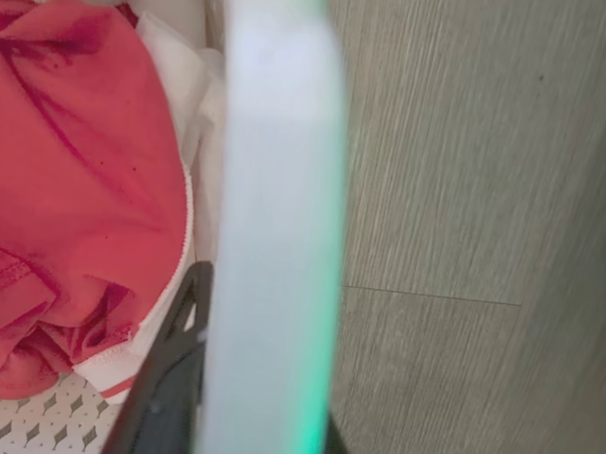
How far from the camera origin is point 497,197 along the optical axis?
25.5cm

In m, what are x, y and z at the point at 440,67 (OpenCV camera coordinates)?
(0.067, -0.080, 0.229)

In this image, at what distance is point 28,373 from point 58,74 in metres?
0.13

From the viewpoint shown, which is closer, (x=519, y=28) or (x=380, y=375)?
(x=519, y=28)

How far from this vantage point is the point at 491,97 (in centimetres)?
23.5

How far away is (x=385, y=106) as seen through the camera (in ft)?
0.77

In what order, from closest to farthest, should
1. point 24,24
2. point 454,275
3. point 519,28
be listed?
point 24,24
point 519,28
point 454,275

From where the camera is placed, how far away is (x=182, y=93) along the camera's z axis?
0.509 ft

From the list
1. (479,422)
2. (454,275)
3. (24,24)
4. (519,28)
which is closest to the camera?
(24,24)

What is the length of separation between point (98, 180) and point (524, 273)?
9.29 inches

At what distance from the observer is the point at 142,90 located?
147mm

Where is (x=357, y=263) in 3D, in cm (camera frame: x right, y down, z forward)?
(3.1, 2.1, 26.7)

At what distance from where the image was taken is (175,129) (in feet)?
0.51

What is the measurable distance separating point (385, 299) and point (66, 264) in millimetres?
184

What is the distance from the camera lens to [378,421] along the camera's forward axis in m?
0.31

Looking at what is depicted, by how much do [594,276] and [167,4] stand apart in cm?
26.7

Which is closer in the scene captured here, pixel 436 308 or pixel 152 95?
pixel 152 95

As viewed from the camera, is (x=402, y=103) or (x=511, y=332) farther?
(x=511, y=332)

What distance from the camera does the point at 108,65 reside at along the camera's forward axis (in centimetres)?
14.5

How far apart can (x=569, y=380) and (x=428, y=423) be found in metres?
0.09

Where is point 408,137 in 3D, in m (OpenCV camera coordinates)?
(0.054, -0.047, 0.241)

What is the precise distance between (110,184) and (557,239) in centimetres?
23.7

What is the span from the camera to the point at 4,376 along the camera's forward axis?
17.6cm
